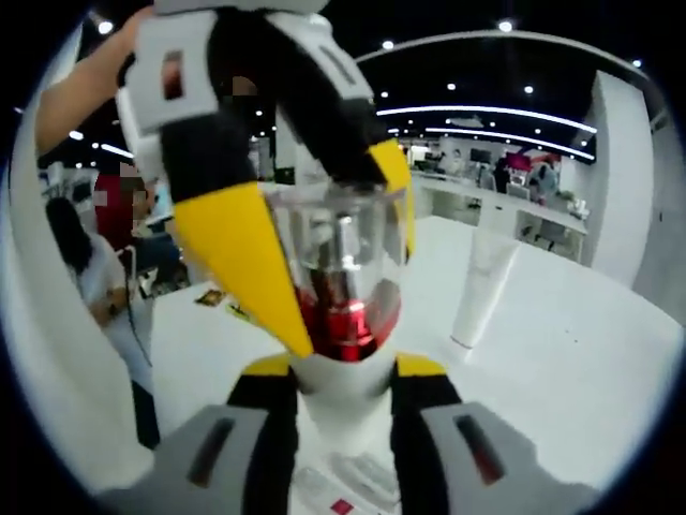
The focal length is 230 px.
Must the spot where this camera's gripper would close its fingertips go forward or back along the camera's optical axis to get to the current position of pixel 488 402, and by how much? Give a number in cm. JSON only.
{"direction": "forward", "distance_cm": 6.6}

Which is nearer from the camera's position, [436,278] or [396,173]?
[396,173]

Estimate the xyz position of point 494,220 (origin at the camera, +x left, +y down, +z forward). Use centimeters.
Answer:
(-147.3, -33.6, 182.9)

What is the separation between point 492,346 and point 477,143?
6.160 metres

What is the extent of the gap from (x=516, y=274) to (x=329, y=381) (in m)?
0.638

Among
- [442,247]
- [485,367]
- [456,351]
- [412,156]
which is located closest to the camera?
[485,367]

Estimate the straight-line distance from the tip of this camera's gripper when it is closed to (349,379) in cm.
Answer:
5.4

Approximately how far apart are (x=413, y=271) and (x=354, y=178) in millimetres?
476

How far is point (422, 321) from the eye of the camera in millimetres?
356

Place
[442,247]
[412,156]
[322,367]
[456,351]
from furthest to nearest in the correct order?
[412,156] → [442,247] → [456,351] → [322,367]

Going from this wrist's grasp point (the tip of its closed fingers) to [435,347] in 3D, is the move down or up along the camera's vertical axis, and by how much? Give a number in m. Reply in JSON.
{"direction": "down", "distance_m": 0.084}

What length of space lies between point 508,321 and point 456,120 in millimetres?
6008

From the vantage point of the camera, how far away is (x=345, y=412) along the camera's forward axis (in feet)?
0.271

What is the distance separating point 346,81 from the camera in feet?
0.228

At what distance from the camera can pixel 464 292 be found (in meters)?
0.252

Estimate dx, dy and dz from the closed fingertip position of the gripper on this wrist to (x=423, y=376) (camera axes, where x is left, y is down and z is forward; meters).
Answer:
(-0.022, -0.004, -0.047)

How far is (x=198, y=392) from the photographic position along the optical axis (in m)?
0.206

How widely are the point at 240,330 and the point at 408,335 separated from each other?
273mm

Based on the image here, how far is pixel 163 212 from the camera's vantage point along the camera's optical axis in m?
0.457

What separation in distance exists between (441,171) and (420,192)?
3.268 metres

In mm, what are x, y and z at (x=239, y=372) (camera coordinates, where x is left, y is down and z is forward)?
(142, 160, 251)

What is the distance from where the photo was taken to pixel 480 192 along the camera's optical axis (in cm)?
235.2

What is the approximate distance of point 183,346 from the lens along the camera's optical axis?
0.902ft

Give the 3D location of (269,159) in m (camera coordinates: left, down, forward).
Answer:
(1.779, -2.272, 4.797)

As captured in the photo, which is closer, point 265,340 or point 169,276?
point 265,340

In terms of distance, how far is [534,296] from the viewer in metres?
0.387
